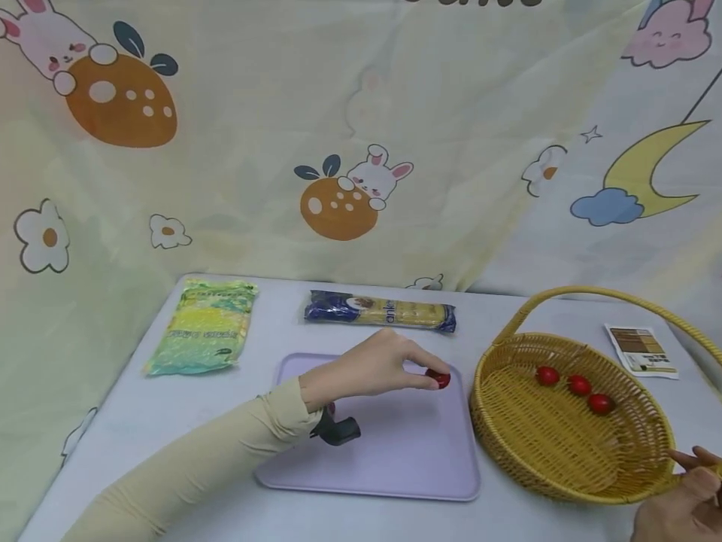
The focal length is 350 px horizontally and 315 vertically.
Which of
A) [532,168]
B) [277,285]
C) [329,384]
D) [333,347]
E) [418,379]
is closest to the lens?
[329,384]

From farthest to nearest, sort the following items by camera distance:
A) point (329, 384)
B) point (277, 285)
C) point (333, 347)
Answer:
point (277, 285) → point (333, 347) → point (329, 384)

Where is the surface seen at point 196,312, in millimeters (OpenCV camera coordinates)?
(-297, 83, 626)

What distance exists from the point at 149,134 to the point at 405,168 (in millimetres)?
366

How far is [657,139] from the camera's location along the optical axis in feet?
1.676

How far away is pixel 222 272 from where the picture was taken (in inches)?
28.74

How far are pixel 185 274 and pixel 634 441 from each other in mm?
829

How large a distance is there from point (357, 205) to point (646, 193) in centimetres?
44.7

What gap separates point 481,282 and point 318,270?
0.344 m

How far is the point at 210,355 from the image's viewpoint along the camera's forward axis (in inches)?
22.18

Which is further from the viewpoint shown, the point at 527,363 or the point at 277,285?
the point at 277,285

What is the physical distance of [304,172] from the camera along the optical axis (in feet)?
1.779

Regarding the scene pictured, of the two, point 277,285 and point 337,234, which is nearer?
point 337,234

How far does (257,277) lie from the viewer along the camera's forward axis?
72.6cm

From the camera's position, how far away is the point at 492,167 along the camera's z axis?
53.5 centimetres

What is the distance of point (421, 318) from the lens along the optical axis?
0.659m

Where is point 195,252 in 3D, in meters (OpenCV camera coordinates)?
(-0.333, -0.041, 0.697)

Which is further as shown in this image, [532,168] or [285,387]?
[532,168]

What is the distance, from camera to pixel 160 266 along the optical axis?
0.660 metres

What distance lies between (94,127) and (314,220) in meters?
0.332

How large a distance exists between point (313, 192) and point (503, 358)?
1.458 feet

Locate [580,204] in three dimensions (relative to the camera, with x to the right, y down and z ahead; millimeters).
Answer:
(361, -122, 588)

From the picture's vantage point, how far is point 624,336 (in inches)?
26.62
